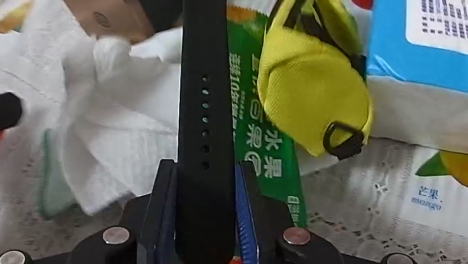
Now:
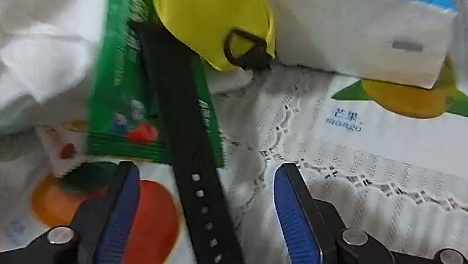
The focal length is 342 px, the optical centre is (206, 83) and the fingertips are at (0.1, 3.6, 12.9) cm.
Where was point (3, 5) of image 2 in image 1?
[85, 90]
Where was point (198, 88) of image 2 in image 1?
[290, 169]
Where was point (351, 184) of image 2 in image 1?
[430, 260]
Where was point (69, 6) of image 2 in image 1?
[158, 88]
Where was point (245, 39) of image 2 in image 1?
[345, 131]
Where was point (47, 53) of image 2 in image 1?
[150, 152]
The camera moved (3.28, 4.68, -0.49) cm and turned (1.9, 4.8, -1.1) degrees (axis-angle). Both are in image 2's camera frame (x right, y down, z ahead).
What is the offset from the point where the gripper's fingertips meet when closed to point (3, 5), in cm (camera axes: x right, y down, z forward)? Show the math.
Same point in image 1: (85, 90)
Lens distortion: too large to triangulate
Depth by eye ≈ 13.6 cm
Right of the camera ≈ -9.5 cm
Down from the camera ≈ -3.6 cm
Offset = (right, down, depth) - fingertips = (-9.5, -3.6, 13.6) - (0.1, 3.6, 12.9) = (-9.6, -7.2, 0.7) cm
Would closing now pinch that exact spot? no
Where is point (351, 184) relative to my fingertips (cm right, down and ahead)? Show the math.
Same point in image 1: (430, 260)
Lens distortion: too large to triangulate
Depth by eye ≈ 13.0 cm
Right of the camera ≈ 6.1 cm
Down from the camera ≈ 4.2 cm
Offset = (right, down, depth) - fingertips = (6.1, 4.2, 13.0) - (0.1, 3.6, 12.9) = (6.0, 0.6, 0.1) cm
Would closing now pinch that exact spot? no
